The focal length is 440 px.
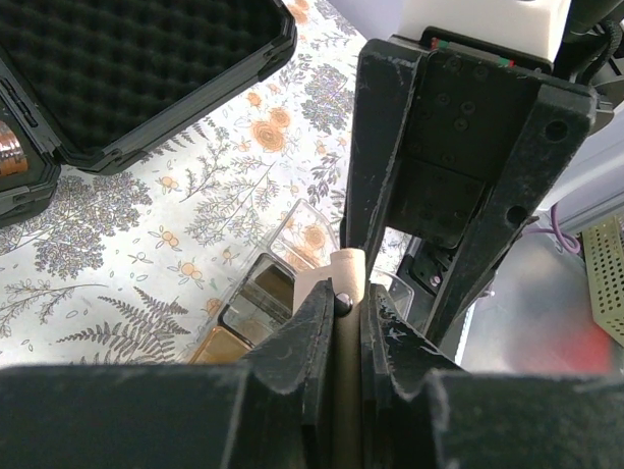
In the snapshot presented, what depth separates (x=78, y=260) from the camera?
375 mm

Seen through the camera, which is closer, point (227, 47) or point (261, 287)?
point (227, 47)

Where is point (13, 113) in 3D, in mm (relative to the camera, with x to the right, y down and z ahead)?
(-221, -90, 348)

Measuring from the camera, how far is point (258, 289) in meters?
0.428

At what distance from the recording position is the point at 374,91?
6.20 inches

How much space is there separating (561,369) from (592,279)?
274 millimetres

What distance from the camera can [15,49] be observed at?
1.233 feet

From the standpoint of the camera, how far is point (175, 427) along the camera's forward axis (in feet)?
0.103

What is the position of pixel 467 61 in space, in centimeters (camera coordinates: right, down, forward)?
(5.5, -6.1, 14.9)

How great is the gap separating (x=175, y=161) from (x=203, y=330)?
0.179 metres

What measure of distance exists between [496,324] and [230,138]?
1.479ft

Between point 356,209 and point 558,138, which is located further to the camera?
point 356,209

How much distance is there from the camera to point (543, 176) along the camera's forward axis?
0.486 ft

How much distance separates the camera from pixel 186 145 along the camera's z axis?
1.584 feet

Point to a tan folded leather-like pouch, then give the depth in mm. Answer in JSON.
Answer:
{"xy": [347, 269], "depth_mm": 127}

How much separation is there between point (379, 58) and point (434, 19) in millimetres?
29

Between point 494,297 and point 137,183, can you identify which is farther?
point 494,297

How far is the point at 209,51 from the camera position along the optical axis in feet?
1.250
